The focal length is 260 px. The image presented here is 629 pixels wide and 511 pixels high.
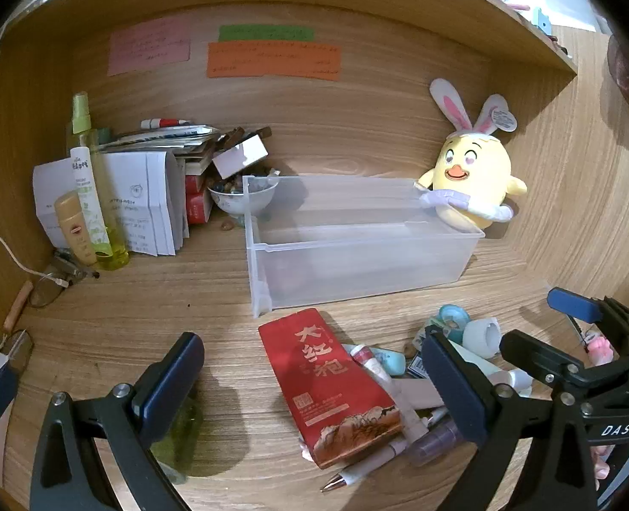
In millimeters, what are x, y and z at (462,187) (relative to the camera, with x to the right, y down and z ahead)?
(234, -109, 360)

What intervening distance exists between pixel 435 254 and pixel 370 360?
137 millimetres

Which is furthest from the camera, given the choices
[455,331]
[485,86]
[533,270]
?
[485,86]

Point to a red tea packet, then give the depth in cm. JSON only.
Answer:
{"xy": [330, 385], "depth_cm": 14.9}

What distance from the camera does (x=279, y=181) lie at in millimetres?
321

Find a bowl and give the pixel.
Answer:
[240, 197]

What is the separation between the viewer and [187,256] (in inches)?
11.58

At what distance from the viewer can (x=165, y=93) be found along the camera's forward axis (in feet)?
0.983

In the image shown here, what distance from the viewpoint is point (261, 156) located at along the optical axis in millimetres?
332

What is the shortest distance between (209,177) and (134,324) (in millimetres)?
220

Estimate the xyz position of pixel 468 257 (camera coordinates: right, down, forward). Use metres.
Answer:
(0.182, 0.001, 0.274)

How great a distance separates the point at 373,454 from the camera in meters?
0.133

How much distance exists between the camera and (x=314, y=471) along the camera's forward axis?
0.410 feet

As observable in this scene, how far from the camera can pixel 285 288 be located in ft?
0.726

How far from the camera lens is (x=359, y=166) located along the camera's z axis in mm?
447

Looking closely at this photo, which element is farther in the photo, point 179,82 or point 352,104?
point 352,104

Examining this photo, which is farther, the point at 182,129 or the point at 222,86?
the point at 222,86

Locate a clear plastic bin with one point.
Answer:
[355, 257]

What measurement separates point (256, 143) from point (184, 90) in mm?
159

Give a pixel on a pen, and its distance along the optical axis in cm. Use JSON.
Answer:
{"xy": [364, 466], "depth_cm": 12.2}

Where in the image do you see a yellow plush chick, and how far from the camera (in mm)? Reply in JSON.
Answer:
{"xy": [475, 176], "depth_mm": 344}

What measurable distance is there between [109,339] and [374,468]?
24.4 cm
